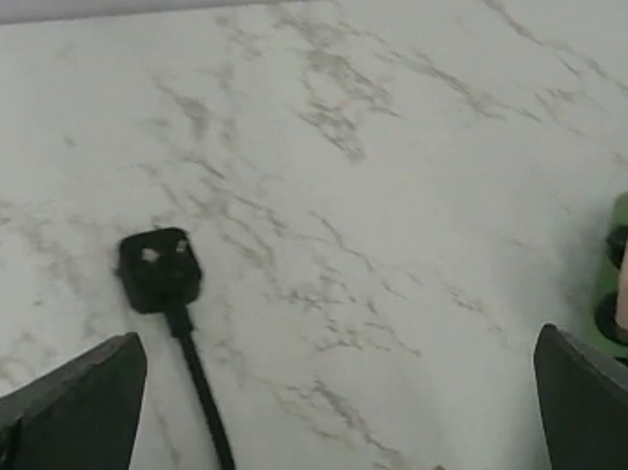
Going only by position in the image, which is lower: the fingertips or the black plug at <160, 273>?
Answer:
In the image, the fingertips appear lower than the black plug at <160, 273>.
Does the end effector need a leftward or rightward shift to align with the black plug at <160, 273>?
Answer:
Left, that's it.
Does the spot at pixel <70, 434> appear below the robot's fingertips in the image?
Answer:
Yes.
